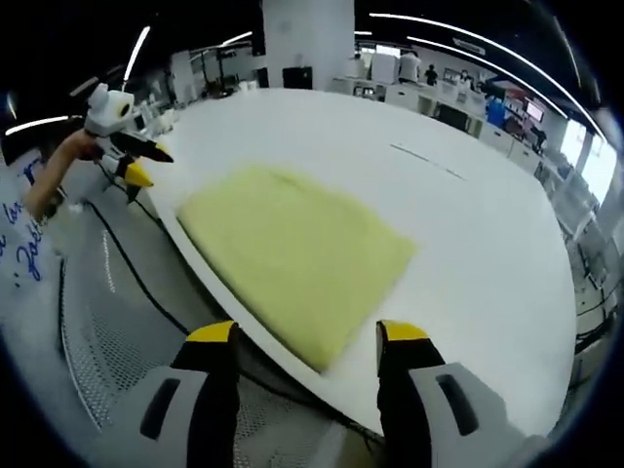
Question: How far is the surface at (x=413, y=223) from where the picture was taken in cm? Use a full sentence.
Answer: The distance from the camera to the surface at (x=413, y=223) is 31 centimetres.

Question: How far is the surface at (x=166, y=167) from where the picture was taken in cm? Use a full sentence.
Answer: The distance from the camera to the surface at (x=166, y=167) is 50 centimetres.

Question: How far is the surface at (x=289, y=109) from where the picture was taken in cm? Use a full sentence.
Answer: The distance from the camera to the surface at (x=289, y=109) is 79 centimetres.

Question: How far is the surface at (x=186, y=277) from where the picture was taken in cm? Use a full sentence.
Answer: The distance from the camera to the surface at (x=186, y=277) is 27 centimetres.

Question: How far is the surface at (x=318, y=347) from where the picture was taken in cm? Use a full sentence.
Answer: The distance from the camera to the surface at (x=318, y=347) is 19 centimetres.

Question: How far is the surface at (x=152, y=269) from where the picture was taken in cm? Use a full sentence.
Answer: The distance from the camera to the surface at (x=152, y=269) is 27 centimetres.

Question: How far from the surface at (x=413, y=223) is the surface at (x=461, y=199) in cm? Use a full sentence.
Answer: The straight-line distance between the surface at (x=461, y=199) and the surface at (x=413, y=223) is 18 centimetres.

